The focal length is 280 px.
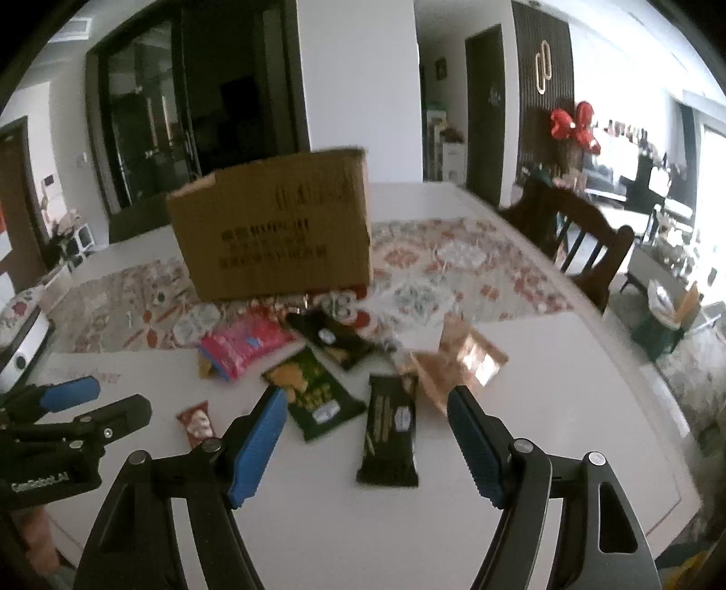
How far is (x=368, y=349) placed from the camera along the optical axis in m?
0.24

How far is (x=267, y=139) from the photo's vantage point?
4.418ft

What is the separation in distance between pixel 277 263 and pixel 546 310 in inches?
12.39

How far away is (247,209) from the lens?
25.5 cm

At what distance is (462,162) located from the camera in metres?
3.06

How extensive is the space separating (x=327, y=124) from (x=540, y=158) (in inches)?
79.79

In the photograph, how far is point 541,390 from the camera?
201 mm

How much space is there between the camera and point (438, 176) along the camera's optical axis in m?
3.33

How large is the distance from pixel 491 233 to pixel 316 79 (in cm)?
127.0

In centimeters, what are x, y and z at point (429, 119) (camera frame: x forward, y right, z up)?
(326.2, 89.2, 278.1)

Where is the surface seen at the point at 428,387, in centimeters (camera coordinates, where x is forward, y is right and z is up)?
(18.9, 4.3, -5.3)

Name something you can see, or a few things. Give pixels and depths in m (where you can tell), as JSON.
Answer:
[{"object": "white appliance", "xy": [23, 350]}, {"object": "shiny copper bag", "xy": [458, 359], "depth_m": 0.190}, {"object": "dark wooden chair", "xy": [576, 235], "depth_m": 0.486}, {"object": "dark bar packet", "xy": [393, 429], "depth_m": 0.182}]

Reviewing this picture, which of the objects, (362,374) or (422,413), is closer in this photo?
(422,413)

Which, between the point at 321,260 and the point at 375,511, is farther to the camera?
the point at 321,260

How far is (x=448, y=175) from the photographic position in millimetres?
3199

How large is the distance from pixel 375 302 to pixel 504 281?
170mm

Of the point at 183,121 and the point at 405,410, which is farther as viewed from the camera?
the point at 183,121

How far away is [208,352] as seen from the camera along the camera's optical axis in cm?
23.0
